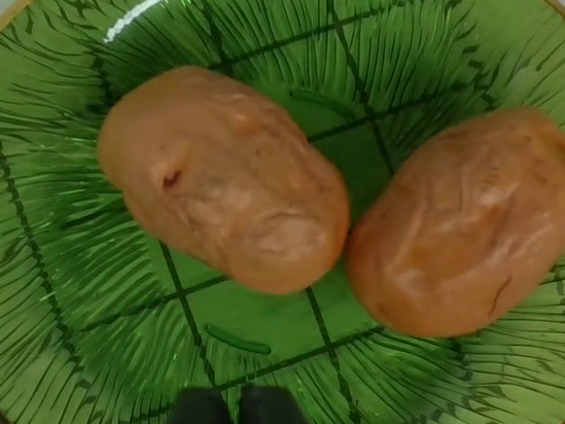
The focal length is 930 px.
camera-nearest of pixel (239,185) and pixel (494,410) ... pixel (239,185)
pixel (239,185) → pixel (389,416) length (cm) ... 12.1
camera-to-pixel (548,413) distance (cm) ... 34.3
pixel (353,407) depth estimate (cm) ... 36.2
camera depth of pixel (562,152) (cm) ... 32.2
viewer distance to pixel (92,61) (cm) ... 34.8
